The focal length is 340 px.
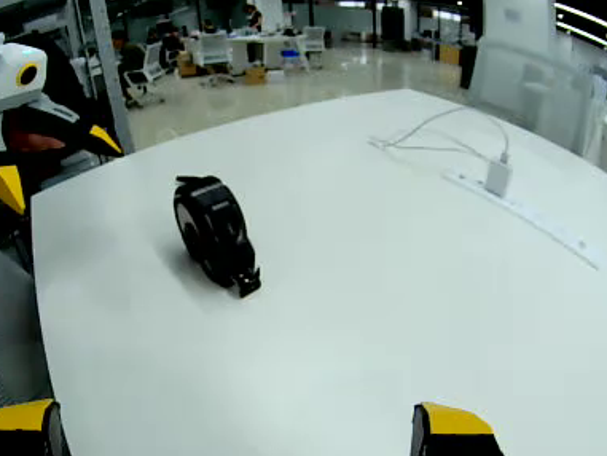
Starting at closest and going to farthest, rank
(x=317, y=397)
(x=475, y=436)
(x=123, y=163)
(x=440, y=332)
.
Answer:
(x=475, y=436) < (x=317, y=397) < (x=440, y=332) < (x=123, y=163)

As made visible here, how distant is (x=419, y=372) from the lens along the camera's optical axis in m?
0.225

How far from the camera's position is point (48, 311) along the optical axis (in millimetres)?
269

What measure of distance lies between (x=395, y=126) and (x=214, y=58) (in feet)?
14.135

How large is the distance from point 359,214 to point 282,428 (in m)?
0.254

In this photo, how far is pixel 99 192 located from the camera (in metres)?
0.481

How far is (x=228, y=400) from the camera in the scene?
203mm

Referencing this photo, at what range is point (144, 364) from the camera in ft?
0.731

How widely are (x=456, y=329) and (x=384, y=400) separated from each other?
9.3 centimetres

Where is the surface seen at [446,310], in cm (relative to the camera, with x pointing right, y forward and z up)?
(12.8, 27.2, -6.9)

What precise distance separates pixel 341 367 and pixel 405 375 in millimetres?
48

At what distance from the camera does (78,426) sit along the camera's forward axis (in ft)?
0.561

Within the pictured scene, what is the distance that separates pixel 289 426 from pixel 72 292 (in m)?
0.265

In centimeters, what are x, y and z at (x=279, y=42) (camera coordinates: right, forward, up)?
(-22.2, 410.1, 251.9)

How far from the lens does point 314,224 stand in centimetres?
37.4

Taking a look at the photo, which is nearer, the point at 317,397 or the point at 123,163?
the point at 317,397

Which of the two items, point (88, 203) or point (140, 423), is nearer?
point (140, 423)

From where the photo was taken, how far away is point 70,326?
0.255 meters

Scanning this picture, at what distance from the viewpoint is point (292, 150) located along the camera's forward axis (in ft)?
1.837

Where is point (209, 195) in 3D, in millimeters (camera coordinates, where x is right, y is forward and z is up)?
(-83, 291, 29)

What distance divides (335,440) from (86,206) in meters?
0.474

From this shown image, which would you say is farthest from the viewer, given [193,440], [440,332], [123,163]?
[123,163]

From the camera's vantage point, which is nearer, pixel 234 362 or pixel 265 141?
pixel 234 362
